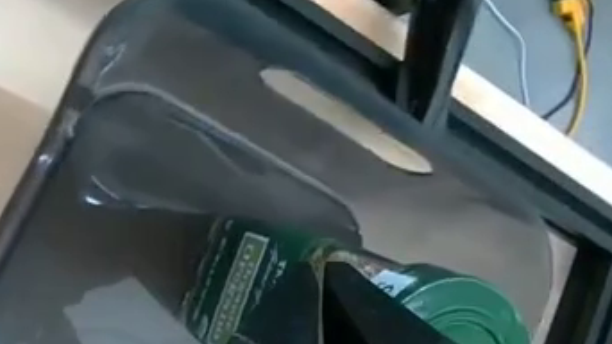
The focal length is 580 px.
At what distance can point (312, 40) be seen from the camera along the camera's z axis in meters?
0.20

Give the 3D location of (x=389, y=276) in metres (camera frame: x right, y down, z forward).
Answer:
(0.016, 0.021, 0.118)

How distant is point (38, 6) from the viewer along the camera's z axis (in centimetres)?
18.1

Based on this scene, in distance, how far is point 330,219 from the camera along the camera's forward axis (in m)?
0.22

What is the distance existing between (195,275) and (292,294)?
111mm

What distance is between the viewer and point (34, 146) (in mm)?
181

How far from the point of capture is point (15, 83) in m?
0.18

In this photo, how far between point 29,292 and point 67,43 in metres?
0.08

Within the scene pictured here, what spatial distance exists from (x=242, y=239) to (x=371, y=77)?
0.08 m

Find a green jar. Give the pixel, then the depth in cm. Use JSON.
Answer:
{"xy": [471, 318], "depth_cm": 11.7}

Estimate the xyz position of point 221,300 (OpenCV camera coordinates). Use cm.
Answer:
(-2.5, 3.7, 16.5)

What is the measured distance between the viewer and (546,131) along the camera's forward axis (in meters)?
0.28

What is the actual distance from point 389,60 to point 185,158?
83 millimetres

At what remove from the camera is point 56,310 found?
18.2 cm

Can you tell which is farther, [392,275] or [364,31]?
[364,31]

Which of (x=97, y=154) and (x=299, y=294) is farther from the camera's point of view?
(x=97, y=154)

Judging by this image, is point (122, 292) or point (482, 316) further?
point (122, 292)

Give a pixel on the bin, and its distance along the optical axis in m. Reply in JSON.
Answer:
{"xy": [92, 181], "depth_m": 0.185}

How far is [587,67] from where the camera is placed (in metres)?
1.53
